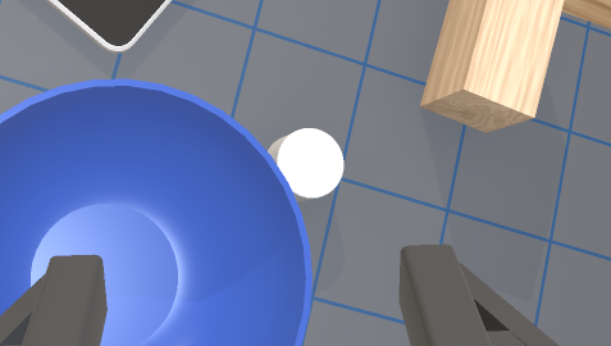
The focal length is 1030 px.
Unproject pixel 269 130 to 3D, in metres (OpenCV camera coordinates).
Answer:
(-0.017, -0.021, 0.500)

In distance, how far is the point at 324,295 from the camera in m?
0.500

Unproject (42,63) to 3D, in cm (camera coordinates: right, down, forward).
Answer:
(-12.1, -5.0, 46.8)

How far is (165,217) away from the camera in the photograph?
0.474 metres

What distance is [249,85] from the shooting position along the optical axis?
499 millimetres

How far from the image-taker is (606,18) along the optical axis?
0.570 meters

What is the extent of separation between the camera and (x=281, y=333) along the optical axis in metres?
0.449

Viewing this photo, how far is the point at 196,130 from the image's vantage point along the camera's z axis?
0.451 m

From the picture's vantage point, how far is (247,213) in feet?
1.524

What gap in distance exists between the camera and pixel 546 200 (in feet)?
1.787
